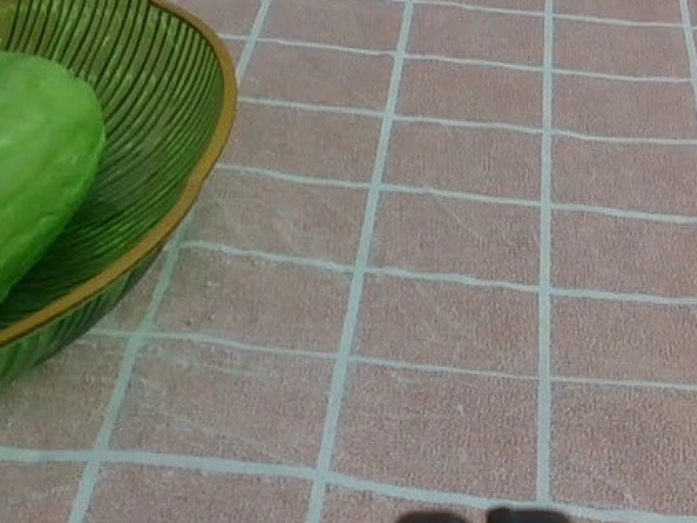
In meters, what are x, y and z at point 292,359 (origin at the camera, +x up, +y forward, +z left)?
(-0.023, 0.360, 0.013)

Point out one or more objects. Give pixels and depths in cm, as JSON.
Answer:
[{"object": "green plate", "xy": [171, 105], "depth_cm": 39.8}]

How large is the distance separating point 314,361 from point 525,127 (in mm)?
132

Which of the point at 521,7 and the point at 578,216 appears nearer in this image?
the point at 578,216

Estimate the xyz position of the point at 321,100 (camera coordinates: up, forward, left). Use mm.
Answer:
(50, 462, 8)

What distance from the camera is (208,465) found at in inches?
12.99

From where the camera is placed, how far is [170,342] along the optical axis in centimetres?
36.2

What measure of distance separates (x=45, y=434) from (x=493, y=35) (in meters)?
0.233

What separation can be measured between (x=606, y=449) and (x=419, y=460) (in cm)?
4.3

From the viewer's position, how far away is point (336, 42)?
19.44 inches

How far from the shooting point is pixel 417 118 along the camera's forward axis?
45.6 centimetres

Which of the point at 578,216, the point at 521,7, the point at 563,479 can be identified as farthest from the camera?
the point at 521,7

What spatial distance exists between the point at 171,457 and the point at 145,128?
0.105m

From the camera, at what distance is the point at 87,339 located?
0.362m

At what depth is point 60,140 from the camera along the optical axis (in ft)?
1.190

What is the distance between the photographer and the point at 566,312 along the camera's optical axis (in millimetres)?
381

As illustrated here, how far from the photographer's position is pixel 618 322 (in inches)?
14.90
